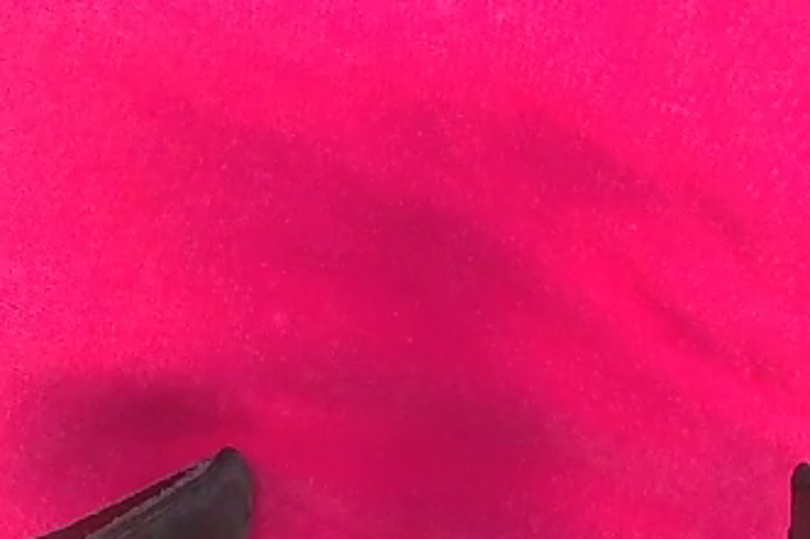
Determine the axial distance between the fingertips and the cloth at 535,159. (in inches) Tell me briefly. The approach depth from the fingertips to the cloth at 535,159 is about 1.6 inches.
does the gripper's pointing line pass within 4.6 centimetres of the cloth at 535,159 yep
